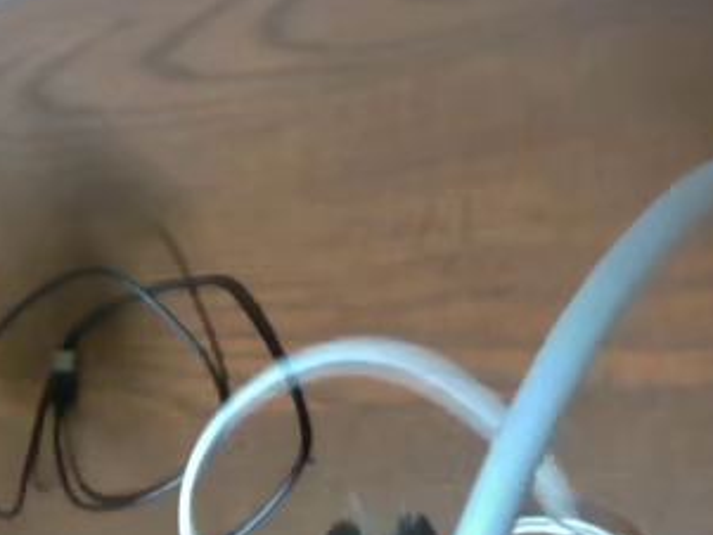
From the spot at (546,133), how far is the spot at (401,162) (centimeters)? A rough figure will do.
8 cm
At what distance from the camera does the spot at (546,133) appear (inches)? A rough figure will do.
16 in
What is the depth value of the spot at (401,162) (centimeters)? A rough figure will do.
43 cm
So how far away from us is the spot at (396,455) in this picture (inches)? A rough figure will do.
15 in
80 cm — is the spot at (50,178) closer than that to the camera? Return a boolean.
true
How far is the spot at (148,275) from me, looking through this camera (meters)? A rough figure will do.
0.49 m
